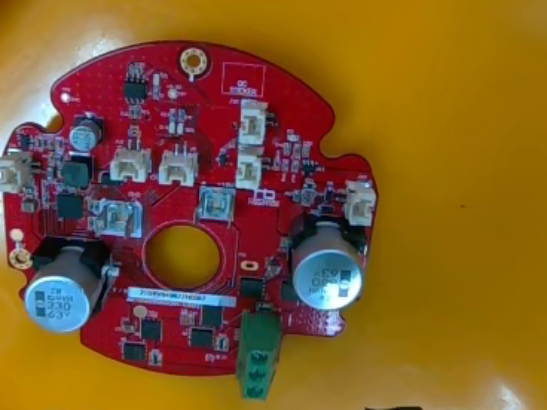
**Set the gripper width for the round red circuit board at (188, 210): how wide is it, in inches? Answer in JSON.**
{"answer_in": 3.5}

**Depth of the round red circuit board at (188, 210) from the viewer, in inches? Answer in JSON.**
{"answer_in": 5.6}

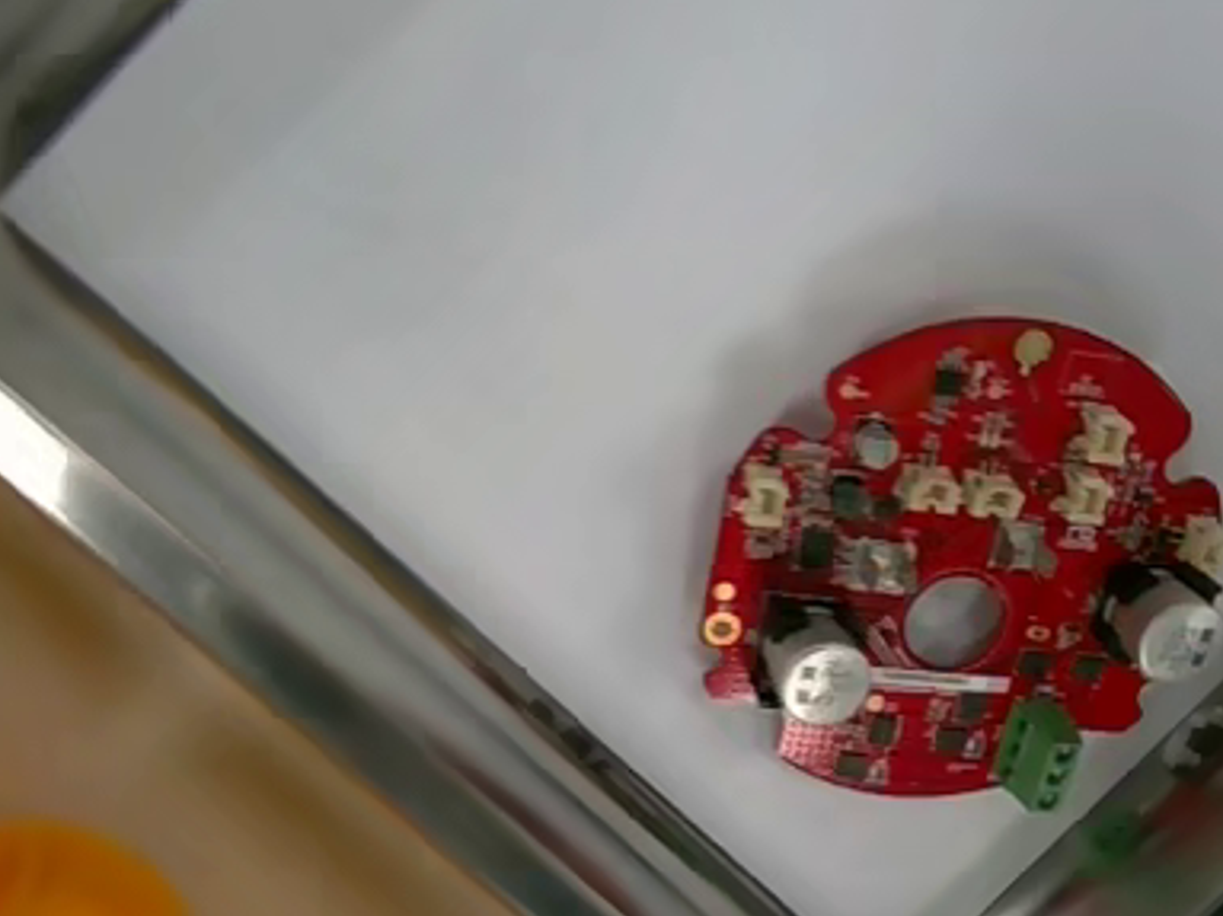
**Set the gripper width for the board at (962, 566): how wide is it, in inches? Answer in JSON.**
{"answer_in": 3.5}

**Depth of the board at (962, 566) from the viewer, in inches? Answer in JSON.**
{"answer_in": 8.6}

